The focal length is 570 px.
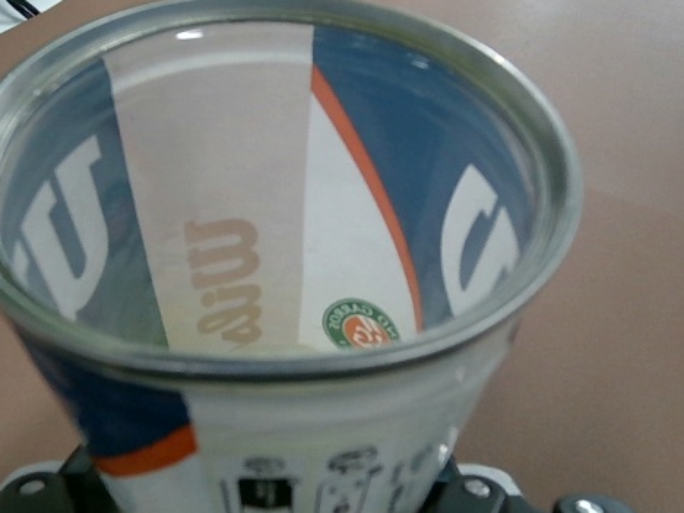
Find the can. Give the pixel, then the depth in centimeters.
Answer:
(272, 461), 8.0 centimeters

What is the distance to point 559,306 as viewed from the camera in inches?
13.08

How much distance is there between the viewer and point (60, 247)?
117 mm

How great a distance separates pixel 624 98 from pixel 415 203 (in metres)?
0.44

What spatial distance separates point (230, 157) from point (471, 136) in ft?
0.20

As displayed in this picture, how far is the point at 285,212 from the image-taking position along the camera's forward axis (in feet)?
0.53

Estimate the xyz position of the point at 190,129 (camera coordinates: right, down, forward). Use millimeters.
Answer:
(-38, -32, 138)

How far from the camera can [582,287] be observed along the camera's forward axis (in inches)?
13.53

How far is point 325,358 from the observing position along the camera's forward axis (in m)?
0.07

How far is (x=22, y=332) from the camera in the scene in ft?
0.25

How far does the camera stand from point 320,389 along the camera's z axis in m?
0.07

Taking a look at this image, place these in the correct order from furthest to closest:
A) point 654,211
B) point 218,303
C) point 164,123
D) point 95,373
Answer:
point 654,211 > point 218,303 > point 164,123 > point 95,373

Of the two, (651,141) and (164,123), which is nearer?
(164,123)

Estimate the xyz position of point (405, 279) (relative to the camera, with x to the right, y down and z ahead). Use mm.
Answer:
(18, 6, 161)

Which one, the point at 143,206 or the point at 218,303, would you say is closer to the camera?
the point at 143,206

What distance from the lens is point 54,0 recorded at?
0.54m

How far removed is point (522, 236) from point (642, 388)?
0.765ft

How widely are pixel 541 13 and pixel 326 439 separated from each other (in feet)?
2.08
